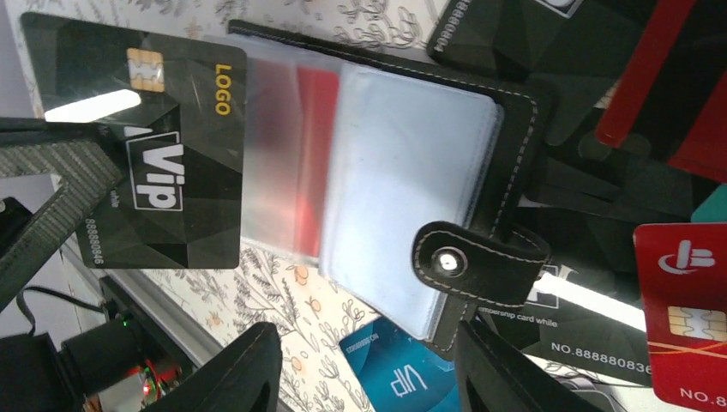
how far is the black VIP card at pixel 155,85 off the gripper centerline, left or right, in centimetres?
It comes to 6cm left.
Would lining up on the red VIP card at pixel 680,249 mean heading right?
yes
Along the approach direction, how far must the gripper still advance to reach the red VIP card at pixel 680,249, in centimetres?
1cm in the pointing direction.
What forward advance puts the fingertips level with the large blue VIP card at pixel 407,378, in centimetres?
5cm in the pointing direction.
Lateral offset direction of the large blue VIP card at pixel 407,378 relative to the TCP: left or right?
Right!
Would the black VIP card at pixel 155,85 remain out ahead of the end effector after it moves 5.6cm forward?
no
